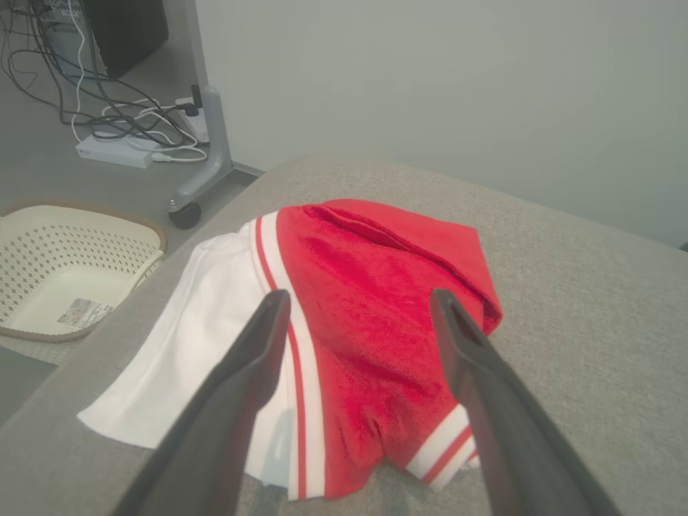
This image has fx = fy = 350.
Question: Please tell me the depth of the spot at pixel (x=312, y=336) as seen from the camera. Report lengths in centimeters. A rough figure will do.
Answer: It's roughly 17 centimeters from the lens.

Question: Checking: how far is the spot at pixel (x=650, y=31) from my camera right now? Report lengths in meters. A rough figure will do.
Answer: The spot at pixel (x=650, y=31) sits about 0.40 meters away.

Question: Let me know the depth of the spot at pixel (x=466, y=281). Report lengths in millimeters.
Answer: Its depth is about 186 millimeters.

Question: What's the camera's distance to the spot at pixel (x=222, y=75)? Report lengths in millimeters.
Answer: That's 708 millimeters.

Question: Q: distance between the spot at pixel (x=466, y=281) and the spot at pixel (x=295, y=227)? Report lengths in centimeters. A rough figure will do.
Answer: Looks like 10 centimeters.

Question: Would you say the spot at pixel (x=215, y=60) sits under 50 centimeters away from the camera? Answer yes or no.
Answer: No.

